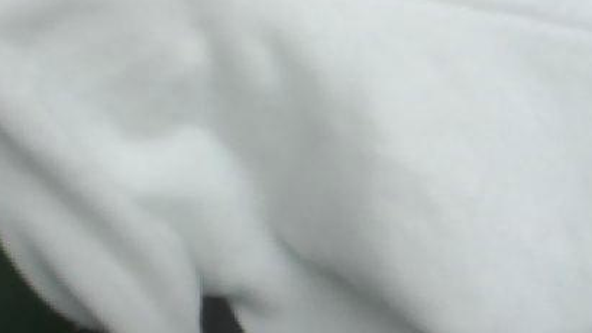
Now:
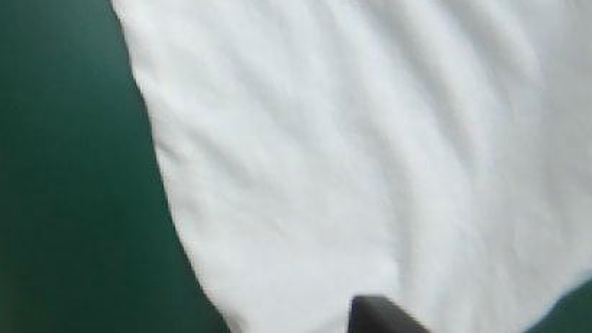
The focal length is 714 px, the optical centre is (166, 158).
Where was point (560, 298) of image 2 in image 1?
out of view
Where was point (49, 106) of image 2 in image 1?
out of view
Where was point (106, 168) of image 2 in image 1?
out of view
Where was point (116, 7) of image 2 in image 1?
out of view
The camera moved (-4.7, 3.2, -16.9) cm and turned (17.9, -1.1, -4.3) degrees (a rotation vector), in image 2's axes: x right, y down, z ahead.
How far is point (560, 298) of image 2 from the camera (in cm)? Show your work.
Match in image 1: out of view, so can't triangulate
Depth by eye ≈ 26.6 cm
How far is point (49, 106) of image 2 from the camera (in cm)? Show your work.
Match in image 1: out of view, so can't triangulate
Depth by eye ≈ 26.1 cm
